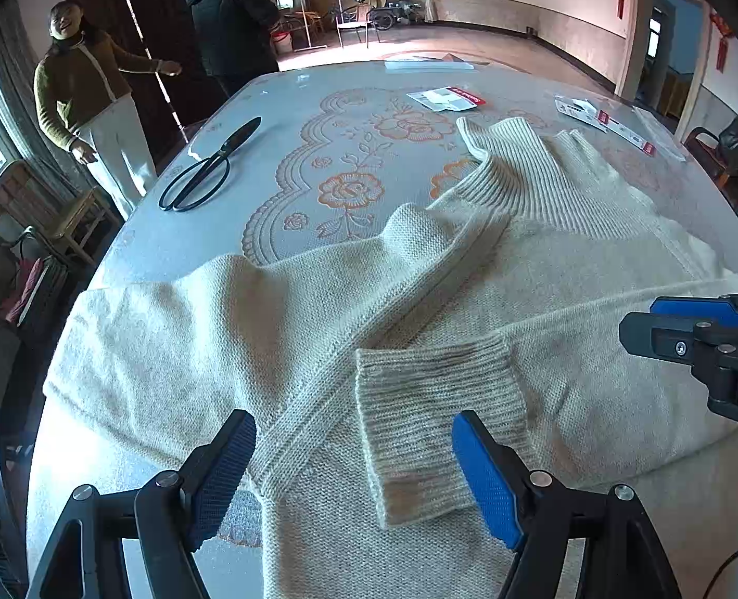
### what is distance of the cream knit sweater @ (x=457, y=298) to the camera
0.189 m

### what is distance of the spot at (x=614, y=389) to the camera
0.141 m

### what is distance of the spot at (x=111, y=255) to the camera
0.270 m

### what is distance of the spot at (x=346, y=80) to the camera
0.455 m

### what is distance of the spot at (x=292, y=586) to the camera
0.103 m

### what is distance of the spot at (x=188, y=257) to the camera
0.245 m

